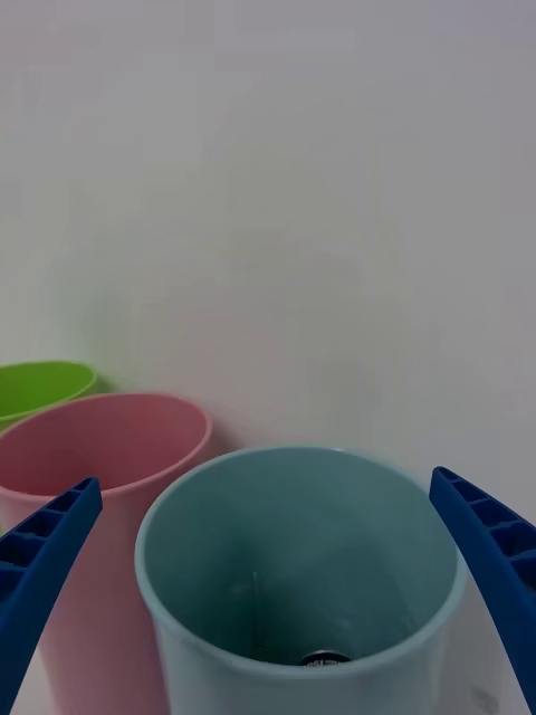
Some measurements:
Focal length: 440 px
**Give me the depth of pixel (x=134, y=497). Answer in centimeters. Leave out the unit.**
26.6

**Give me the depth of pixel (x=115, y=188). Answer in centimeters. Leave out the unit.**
39.8

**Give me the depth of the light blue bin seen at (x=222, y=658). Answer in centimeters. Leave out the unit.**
16.0

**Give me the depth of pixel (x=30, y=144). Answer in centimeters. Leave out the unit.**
46.2

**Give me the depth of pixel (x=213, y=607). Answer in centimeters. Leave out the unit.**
29.7

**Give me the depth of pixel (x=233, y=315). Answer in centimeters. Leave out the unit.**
35.2

